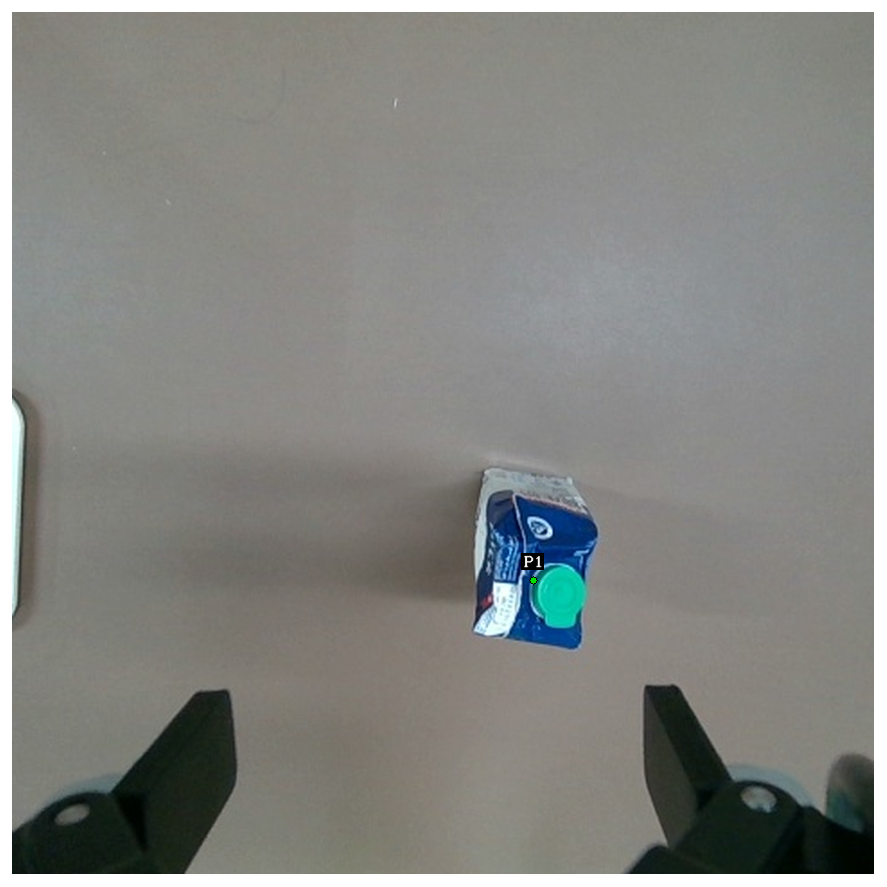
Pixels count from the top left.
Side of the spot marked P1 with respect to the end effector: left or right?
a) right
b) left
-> a
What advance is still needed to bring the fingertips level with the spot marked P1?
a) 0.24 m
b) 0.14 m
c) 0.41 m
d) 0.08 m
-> a
